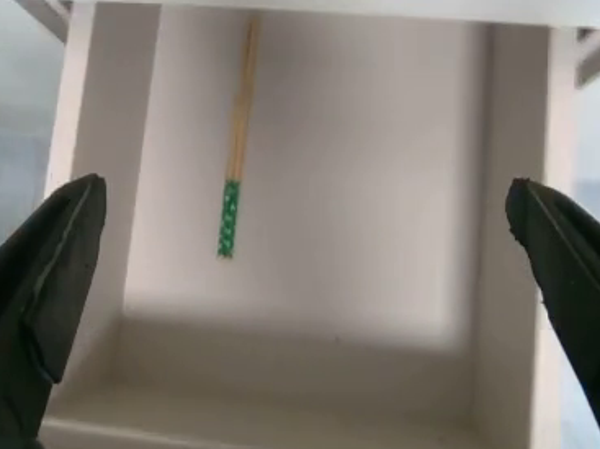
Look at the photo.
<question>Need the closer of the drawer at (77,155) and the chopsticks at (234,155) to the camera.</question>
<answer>drawer</answer>
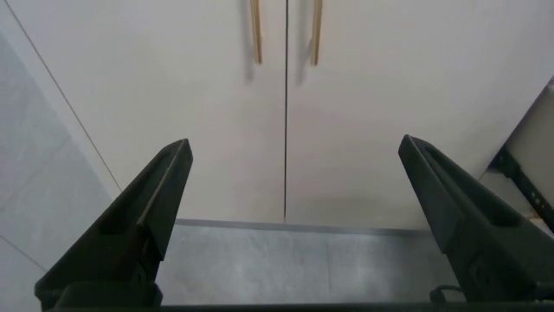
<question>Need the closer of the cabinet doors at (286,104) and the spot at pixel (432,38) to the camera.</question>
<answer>spot at pixel (432,38)</answer>
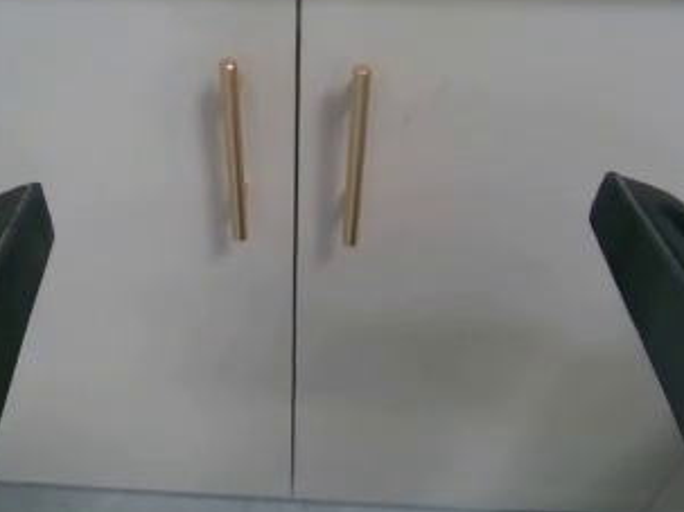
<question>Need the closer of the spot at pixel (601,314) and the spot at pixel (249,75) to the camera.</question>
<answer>spot at pixel (249,75)</answer>
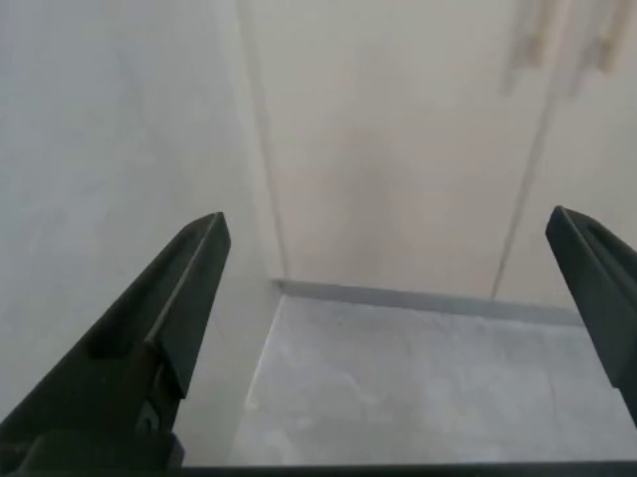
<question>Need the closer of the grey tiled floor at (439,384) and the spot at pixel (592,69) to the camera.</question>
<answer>spot at pixel (592,69)</answer>
